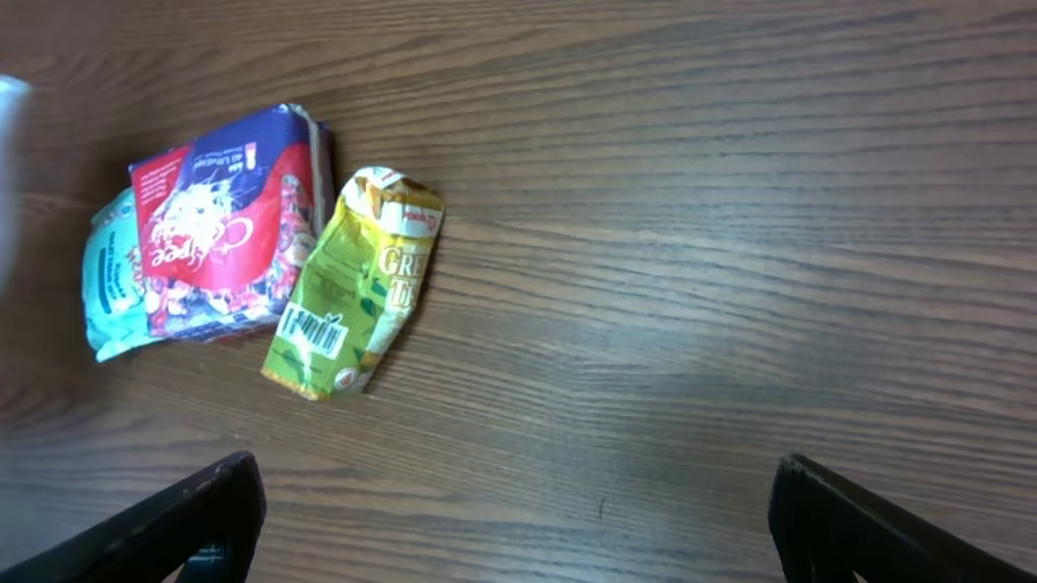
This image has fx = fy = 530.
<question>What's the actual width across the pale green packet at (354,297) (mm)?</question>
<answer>64 millimeters</answer>
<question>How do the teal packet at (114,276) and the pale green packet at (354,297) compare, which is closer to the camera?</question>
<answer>The pale green packet</answer>
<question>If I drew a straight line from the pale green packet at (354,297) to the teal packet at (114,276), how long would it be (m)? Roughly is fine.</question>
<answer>0.20 meters</answer>
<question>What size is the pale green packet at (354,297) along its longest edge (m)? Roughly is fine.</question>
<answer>0.13 meters</answer>
